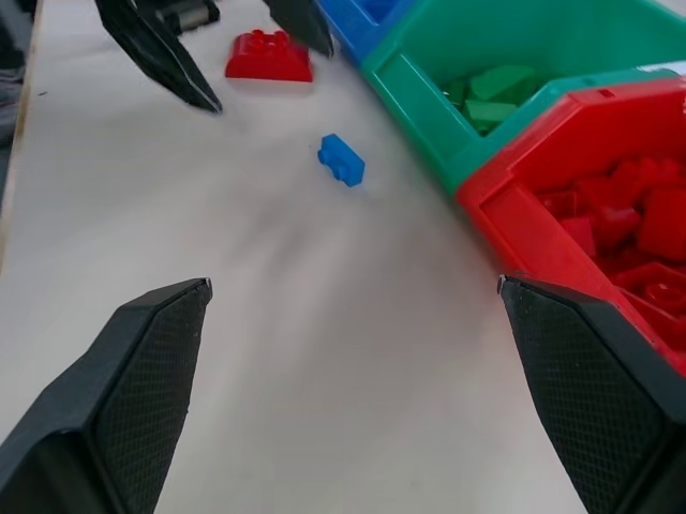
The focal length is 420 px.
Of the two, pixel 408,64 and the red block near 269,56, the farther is the red block near 269,56.
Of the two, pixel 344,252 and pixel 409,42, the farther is pixel 409,42.
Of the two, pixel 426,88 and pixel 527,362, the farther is pixel 426,88.
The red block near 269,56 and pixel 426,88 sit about 119mm from each other.
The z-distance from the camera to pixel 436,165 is 229mm.
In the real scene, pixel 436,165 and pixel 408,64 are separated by 69mm, point to point.
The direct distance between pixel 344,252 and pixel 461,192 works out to 65mm.
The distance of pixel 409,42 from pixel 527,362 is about 225mm.
